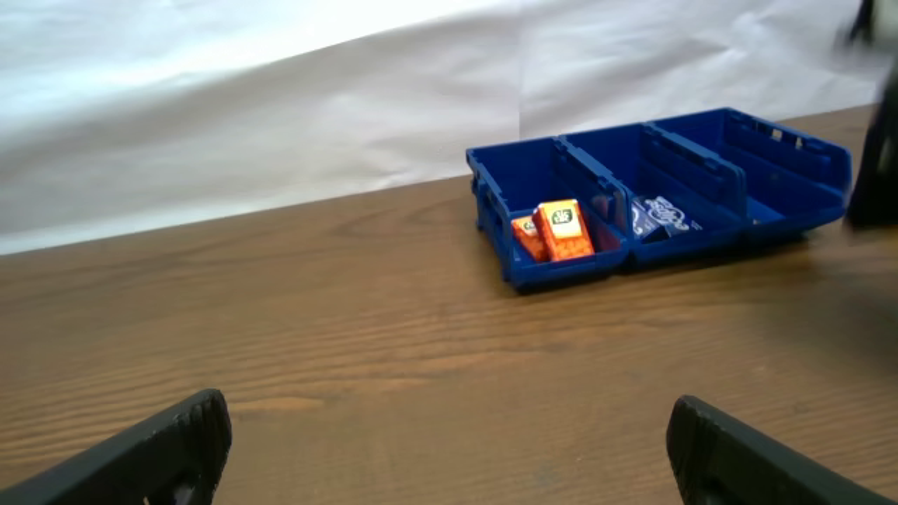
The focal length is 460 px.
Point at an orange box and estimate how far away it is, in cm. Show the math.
Location: (559, 222)
Edge pixels: (552, 203), (571, 257)
Size in pixels = √((571 - 552)² + (257 - 203)²) = 57 px
Physical size ≈ 5.2 cm
Depth = focal length · physical size / size in pixels = 460 · 5.2 / 57 = 42.0 cm
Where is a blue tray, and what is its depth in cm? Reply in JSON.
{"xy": [737, 190], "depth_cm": 37.0}
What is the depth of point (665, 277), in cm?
39.1
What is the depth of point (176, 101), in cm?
52.5
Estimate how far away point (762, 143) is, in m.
0.448
